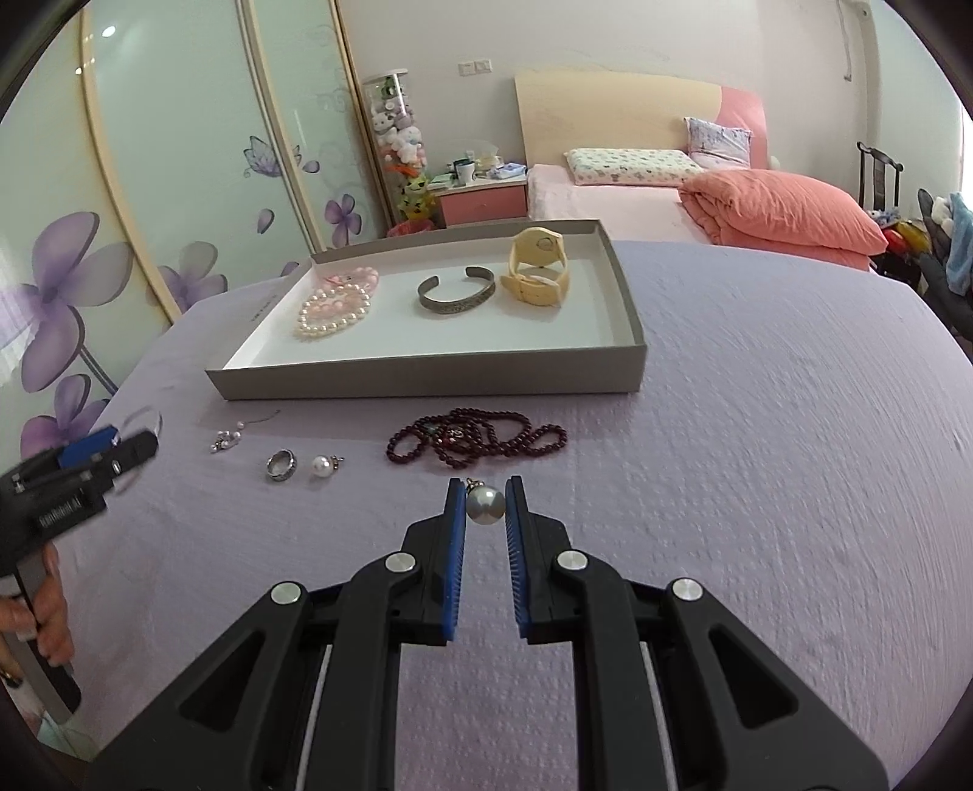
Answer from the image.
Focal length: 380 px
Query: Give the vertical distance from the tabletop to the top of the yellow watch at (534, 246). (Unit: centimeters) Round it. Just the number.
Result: 4
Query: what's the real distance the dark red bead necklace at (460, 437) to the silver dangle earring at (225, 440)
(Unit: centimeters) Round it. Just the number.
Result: 19
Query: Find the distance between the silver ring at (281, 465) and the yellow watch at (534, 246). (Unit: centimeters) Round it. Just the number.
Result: 27
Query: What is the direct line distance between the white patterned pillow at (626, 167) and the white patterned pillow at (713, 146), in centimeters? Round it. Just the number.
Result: 66
